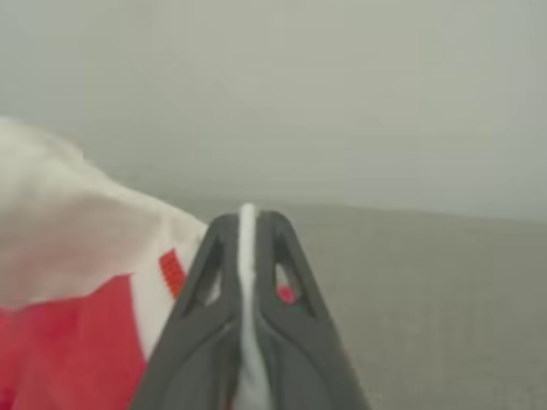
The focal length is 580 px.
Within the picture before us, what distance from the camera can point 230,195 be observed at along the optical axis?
21.93 inches

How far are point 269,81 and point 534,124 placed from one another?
0.23m

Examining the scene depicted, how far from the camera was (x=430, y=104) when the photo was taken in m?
0.49

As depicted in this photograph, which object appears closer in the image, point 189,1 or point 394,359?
point 394,359

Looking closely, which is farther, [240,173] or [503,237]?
[240,173]

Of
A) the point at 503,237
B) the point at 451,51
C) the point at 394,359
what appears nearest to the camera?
the point at 394,359

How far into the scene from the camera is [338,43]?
48.3 cm

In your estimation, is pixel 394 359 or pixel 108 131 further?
pixel 108 131

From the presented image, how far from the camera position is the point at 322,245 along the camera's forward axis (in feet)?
1.10

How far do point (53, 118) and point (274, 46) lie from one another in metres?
0.23

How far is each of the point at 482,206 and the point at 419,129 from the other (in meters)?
0.09

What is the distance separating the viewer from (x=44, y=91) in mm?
549

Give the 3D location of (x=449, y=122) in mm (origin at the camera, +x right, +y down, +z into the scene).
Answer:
(152, -72, 493)

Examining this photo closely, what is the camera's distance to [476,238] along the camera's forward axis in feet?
1.12

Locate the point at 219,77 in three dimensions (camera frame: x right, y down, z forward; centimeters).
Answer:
(-4.8, -11.4, 51.4)

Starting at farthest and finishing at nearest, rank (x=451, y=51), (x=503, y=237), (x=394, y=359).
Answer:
(x=451, y=51) → (x=503, y=237) → (x=394, y=359)

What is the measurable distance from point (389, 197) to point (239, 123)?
156mm

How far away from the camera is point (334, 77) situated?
1.625 ft

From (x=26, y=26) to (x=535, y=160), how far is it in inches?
18.56

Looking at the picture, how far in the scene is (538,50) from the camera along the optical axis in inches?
17.98

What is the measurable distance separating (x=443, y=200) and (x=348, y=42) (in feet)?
0.55

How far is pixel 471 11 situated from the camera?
45.4 cm

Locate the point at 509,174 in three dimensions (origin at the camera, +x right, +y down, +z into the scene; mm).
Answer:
(207, -27, 502)
